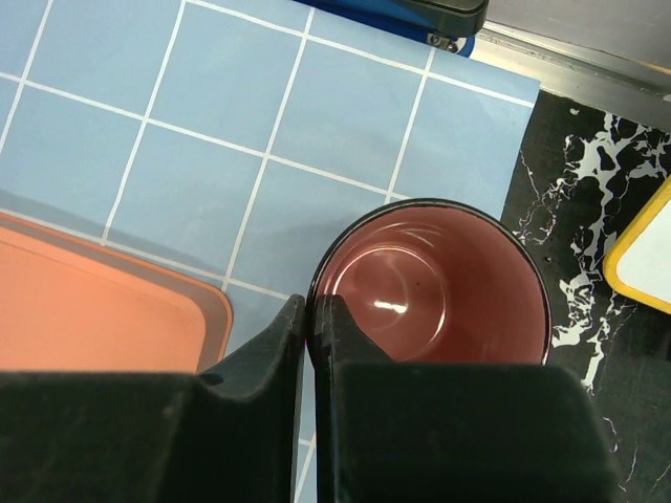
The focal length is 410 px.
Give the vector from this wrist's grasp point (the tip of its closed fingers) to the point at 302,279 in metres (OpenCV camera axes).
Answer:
(-0.013, -0.002, 0.110)

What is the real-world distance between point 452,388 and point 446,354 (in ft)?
0.502

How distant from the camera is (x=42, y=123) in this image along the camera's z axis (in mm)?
259

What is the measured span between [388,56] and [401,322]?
17.9 centimetres

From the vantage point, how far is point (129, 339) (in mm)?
241

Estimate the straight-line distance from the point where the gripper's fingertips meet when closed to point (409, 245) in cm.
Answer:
5.8

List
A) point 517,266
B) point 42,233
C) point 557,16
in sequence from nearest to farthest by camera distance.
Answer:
point 517,266
point 42,233
point 557,16

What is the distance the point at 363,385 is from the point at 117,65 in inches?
11.70

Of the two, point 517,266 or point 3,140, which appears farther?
point 3,140

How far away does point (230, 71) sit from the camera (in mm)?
263

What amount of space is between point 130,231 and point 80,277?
3.9 cm

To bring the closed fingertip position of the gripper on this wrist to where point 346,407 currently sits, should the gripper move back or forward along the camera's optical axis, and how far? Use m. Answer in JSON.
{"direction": "back", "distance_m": 0.108}

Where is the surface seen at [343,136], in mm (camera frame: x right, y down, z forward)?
(5, -76, 264)

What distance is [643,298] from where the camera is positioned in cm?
23.6

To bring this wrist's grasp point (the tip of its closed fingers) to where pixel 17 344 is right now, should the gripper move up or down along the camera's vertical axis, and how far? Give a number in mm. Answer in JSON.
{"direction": "down", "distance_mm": 35}

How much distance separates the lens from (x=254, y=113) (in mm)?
263

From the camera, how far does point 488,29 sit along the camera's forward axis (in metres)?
0.283

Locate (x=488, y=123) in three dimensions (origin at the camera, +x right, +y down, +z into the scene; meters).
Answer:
(0.098, -0.086, 0.266)

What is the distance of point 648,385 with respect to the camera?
0.262 meters

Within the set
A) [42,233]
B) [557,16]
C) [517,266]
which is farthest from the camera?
[557,16]

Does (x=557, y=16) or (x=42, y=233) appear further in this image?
(x=557, y=16)

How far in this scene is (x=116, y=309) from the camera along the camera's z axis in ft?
0.791

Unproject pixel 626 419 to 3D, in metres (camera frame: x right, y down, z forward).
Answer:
(0.185, 0.105, 0.260)

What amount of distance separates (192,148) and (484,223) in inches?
7.53

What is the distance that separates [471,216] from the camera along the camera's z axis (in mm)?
152
